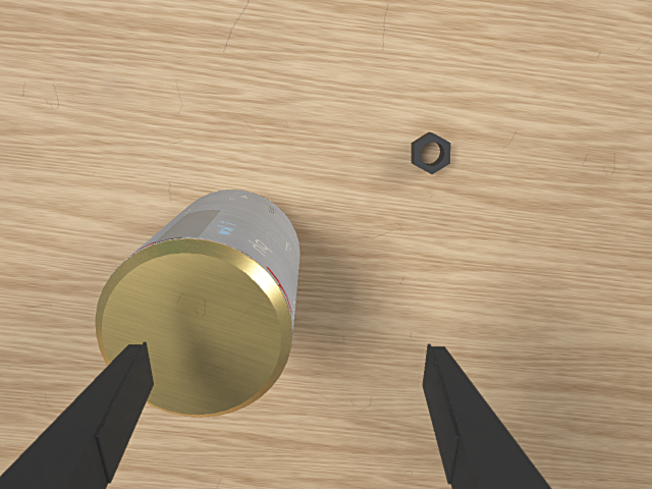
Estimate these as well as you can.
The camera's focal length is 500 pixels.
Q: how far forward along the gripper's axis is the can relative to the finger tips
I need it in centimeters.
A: About 2.3 cm along the axis.
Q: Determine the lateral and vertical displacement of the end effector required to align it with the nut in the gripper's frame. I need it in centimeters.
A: Adjust 7.6 cm right and 3.0 cm up.
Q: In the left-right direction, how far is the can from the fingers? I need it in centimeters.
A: Around 3.0 cm left.
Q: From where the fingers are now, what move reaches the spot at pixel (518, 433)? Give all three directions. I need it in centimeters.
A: Approximately 14.0 cm right, 14.9 cm down and 11.0 cm forward.
